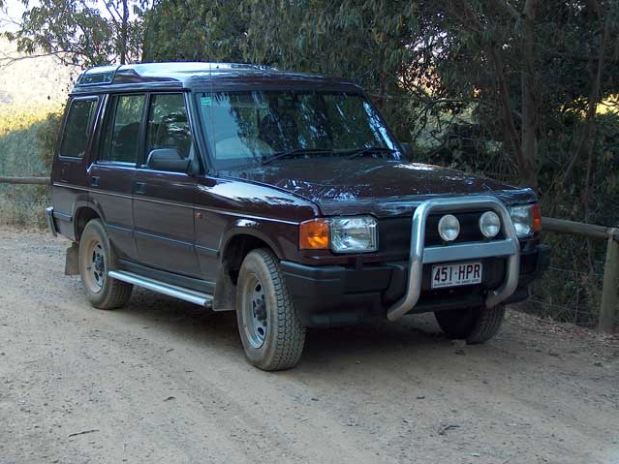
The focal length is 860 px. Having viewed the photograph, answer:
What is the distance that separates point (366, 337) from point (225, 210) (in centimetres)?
167

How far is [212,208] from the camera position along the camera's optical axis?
240 inches

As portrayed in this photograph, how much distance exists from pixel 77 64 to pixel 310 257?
11674 millimetres

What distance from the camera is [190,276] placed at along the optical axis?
6.60 m

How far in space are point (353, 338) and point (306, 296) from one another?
1.61 meters

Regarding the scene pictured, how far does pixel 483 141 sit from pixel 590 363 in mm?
4581

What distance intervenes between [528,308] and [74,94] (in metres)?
4.93

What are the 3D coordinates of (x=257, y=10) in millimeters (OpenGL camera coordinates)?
(-560, 2377, -9234)

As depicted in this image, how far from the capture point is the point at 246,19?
34.6 ft

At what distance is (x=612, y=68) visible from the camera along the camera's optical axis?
9.44 metres

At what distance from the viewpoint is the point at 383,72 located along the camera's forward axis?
940cm

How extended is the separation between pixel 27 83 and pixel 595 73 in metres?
34.3

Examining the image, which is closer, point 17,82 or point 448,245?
point 448,245

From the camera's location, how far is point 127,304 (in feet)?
27.1

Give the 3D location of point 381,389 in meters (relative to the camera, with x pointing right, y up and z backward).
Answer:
(0.46, -1.01, -5.51)

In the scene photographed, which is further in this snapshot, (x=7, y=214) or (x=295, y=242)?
(x=7, y=214)

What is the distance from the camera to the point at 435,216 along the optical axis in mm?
5477

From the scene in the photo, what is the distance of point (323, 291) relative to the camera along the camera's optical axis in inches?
205

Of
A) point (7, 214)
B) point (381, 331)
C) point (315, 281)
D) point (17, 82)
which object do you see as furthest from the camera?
point (17, 82)

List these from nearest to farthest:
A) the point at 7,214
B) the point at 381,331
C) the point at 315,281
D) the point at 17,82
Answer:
the point at 315,281
the point at 381,331
the point at 7,214
the point at 17,82

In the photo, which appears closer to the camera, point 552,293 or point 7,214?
point 552,293

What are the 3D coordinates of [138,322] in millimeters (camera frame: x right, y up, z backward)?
(-1495, -786, -7515)

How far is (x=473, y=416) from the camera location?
16.5ft
